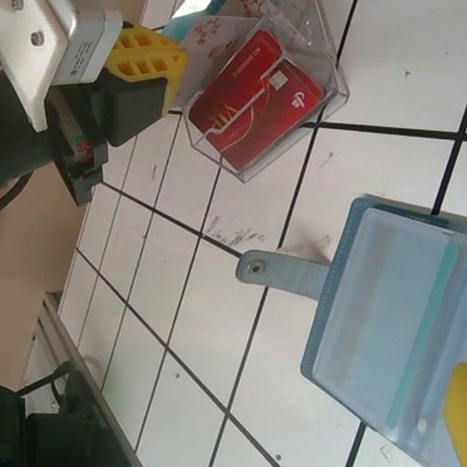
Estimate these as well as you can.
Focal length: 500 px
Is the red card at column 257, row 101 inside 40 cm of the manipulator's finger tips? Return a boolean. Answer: true
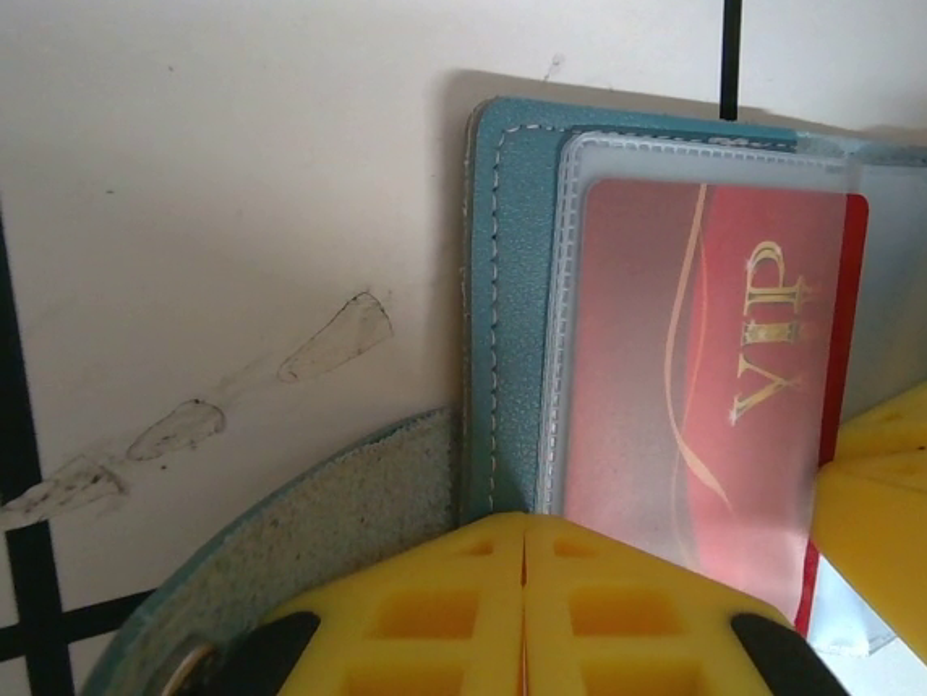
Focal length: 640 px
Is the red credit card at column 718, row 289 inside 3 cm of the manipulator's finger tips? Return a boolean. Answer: false
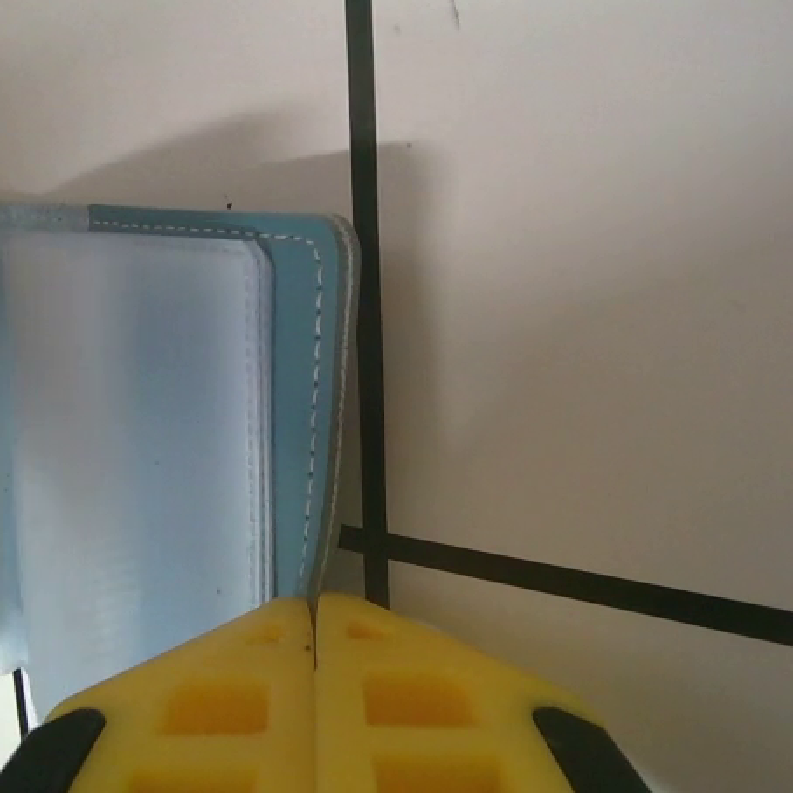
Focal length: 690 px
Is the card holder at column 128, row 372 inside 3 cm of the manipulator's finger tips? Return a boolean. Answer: false
